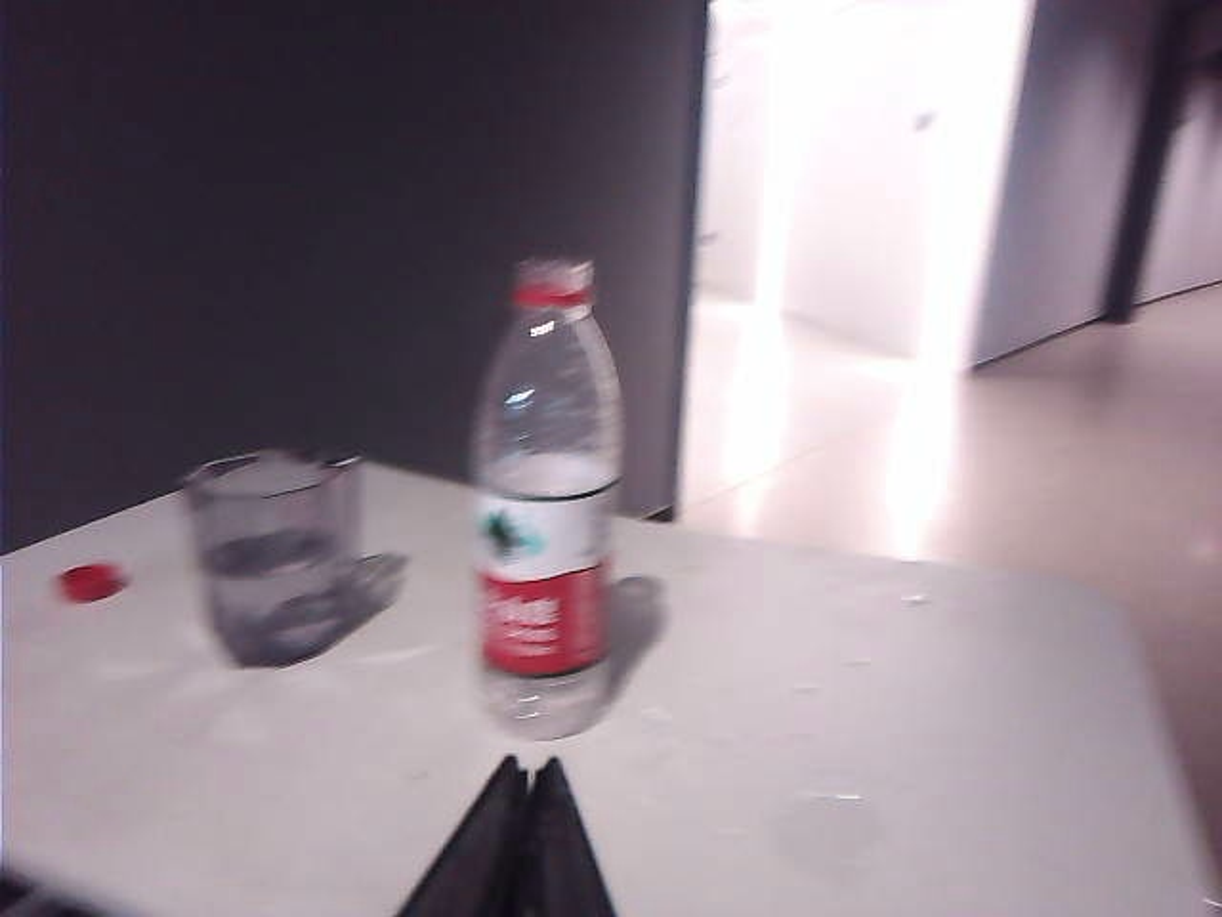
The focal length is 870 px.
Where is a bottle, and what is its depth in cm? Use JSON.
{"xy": [545, 469], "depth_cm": 38.1}
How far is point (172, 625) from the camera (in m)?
0.52
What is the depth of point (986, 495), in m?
3.33
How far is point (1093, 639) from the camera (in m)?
0.55
